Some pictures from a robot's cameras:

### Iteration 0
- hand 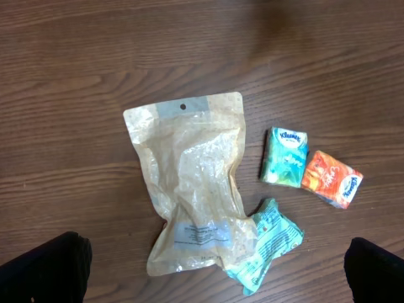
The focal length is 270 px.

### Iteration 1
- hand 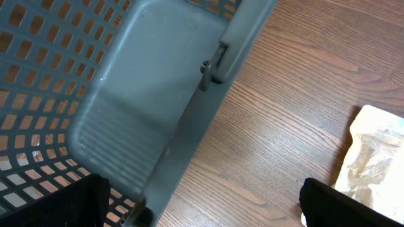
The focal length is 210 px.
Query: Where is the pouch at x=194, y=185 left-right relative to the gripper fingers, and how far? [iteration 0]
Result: left by 26 millimetres
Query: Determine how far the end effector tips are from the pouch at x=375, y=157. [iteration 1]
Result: 332 millimetres
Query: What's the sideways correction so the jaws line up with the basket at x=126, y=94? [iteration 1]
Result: left by 146 millimetres
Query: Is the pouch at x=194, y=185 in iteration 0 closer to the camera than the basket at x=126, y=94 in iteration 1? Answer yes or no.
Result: yes
